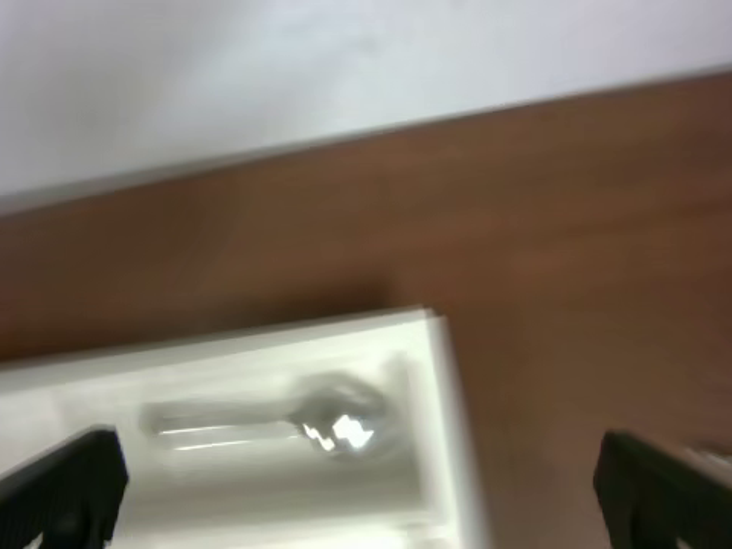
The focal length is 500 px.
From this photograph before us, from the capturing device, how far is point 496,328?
0.34 meters

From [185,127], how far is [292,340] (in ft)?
0.57

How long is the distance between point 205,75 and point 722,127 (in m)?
0.35

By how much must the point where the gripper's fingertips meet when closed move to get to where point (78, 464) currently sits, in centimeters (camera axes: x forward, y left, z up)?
(-1.6, 4.4, 0.3)

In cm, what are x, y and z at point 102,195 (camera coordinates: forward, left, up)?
(42.0, 22.7, 6.8)

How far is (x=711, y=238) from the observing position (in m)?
0.33

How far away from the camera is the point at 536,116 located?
0.37 m

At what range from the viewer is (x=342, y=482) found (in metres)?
0.33

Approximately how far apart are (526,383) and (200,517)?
23.8cm

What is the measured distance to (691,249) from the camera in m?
0.33

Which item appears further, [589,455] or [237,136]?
[237,136]

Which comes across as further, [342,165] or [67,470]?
[342,165]

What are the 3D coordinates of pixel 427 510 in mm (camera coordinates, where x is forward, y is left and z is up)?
(288, -36, -137)

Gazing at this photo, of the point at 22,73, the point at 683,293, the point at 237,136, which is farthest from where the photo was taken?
the point at 237,136

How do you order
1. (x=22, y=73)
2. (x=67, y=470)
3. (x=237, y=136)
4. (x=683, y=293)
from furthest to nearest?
1. (x=237, y=136)
2. (x=683, y=293)
3. (x=22, y=73)
4. (x=67, y=470)

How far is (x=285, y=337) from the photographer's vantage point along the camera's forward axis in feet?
1.03

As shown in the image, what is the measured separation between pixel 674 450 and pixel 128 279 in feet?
1.32

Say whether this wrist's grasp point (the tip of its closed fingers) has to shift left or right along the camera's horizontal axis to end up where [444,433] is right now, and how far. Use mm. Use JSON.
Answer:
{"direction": "right", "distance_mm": 47}

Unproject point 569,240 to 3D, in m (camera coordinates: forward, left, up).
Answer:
(0.344, -0.140, 0.024)

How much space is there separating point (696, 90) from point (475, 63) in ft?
0.54

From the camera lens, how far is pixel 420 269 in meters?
0.36

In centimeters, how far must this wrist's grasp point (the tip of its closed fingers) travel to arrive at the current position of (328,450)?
25.4

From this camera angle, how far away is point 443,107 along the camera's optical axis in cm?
36.6

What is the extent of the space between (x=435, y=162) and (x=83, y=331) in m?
0.31

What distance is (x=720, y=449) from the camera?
0.30m

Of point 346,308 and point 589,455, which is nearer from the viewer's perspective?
point 589,455

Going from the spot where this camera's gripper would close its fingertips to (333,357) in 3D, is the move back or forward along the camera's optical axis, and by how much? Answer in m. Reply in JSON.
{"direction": "forward", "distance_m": 0.211}
